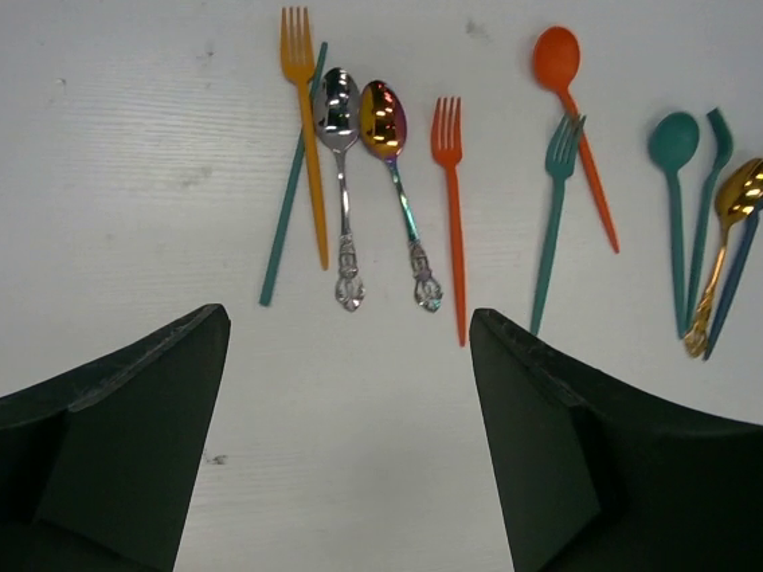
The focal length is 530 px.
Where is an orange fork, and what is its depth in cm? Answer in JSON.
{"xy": [297, 49], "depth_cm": 35.9}
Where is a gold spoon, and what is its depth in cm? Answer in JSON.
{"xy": [739, 195], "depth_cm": 40.4}
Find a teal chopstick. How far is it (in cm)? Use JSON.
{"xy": [280, 239], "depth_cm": 35.5}
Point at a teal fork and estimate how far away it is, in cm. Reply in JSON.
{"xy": [563, 148], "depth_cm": 39.3}
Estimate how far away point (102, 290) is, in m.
0.336
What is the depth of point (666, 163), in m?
0.404
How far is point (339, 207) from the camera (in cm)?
36.5
